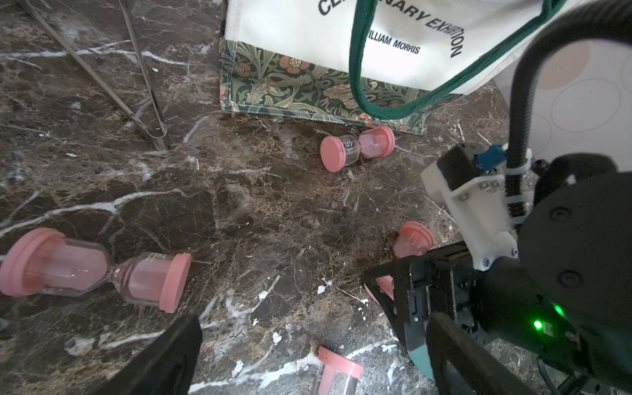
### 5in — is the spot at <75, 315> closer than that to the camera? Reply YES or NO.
NO

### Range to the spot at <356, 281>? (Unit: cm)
It's roughly 28.1cm from the lens.

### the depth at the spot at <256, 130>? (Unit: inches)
Estimated at 11.5in.

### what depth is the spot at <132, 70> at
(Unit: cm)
Maybe 25.4cm.

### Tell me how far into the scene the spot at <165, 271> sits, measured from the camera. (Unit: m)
Roughly 0.180m from the viewpoint.

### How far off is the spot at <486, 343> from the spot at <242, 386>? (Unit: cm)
About 20.2cm apart.

